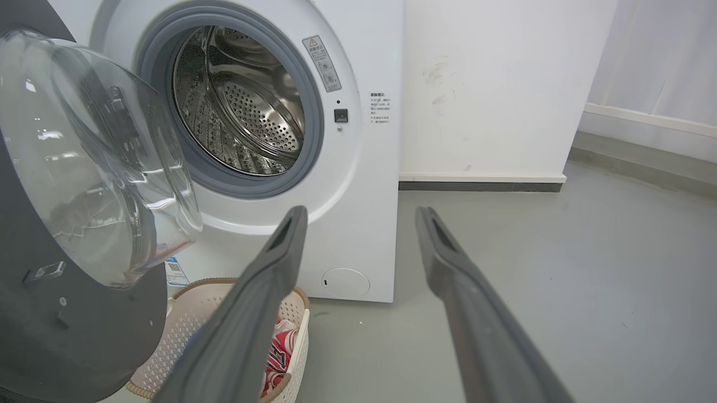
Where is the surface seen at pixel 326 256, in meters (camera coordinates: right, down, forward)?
(-0.064, 0.127, 0.607)

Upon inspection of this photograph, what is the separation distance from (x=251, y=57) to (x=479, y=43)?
0.697 metres

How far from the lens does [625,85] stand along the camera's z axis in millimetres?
1229

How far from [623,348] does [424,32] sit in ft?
3.196

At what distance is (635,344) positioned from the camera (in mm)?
569

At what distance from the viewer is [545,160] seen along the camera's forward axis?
40.90 inches

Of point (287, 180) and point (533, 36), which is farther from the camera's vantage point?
point (533, 36)

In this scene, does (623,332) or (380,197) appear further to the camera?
(623,332)

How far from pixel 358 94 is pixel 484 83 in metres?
0.697

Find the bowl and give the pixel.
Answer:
(95, 162)

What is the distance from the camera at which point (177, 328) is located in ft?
1.850

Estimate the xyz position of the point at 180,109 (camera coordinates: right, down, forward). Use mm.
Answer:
(-363, -184, 568)

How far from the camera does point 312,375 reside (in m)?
0.566

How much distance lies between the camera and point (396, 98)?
0.412m

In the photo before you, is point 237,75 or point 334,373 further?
point 237,75

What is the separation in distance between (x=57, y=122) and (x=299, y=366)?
0.469 m

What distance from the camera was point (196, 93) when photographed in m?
0.750

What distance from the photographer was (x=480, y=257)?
0.825 metres
